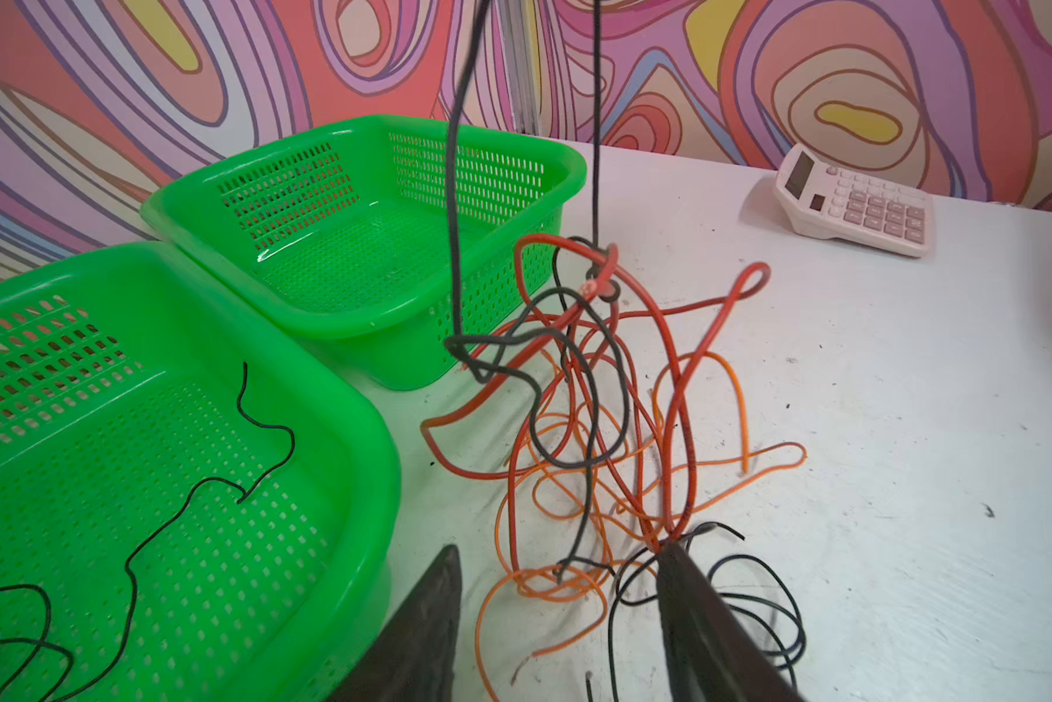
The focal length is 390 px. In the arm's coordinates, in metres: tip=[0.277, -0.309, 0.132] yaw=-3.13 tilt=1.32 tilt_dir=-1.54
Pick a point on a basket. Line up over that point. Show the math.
Basket: at (125, 337)
Going straight down, the gripper lands at: (579, 688)
Error right in the picture ~ -0.348 m
Error up in the picture ~ 0.203 m
Picture right, in the arm's axes = (cos(yaw), sin(yaw)) = (cos(-3.13), sin(-3.13)) = (-1.000, -0.012)
Picture up, in the arm's axes = (-sin(yaw), cos(yaw)) = (0.012, -1.000)
Move = error right * picture right + error up * picture up = -0.348 * (-1.000, -0.012) + 0.203 * (0.012, -1.000) = (0.350, -0.199) m
Target = tip + move = (0.277, -0.309) + (0.350, -0.199) = (0.627, -0.508) m
Length of the move = sqrt(0.350**2 + (-0.199)**2) = 0.403 m
Lined up before the move (within 0.02 m)? 0.403 >= 0.02, so no
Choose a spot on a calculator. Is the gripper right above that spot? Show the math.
Calculator: at (838, 203)
Going straight down, the gripper lands at: (579, 688)
Error right in the picture ~ 0.277 m
Error up in the picture ~ 0.340 m
Picture right, in the arm's axes = (cos(yaw), sin(yaw)) = (cos(-3.13), sin(-3.13)) = (-1.000, -0.012)
Picture up, in the arm's axes = (-sin(yaw), cos(yaw)) = (0.012, -1.000)
Move = error right * picture right + error up * picture up = 0.277 * (-1.000, -0.012) + 0.340 * (0.012, -1.000) = (-0.273, -0.343) m
Target = tip + move = (0.277, -0.309) + (-0.273, -0.343) = (0.004, -0.652) m
Length of the move = sqrt((-0.273)**2 + (-0.343)**2) = 0.438 m
Lined up (within 0.02 m)? 0.438 >= 0.02, so no
